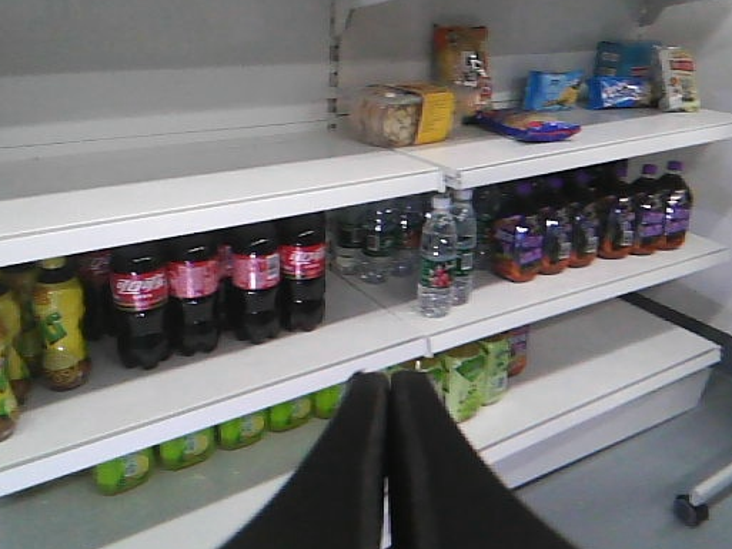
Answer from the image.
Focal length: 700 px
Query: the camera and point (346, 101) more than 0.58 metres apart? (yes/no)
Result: Yes.
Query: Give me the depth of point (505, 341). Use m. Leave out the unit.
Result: 1.40
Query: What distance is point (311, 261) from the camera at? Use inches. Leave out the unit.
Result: 45
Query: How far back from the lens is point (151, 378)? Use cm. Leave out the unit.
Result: 107
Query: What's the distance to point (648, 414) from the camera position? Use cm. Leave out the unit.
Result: 166
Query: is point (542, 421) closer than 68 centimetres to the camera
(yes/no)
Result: No.
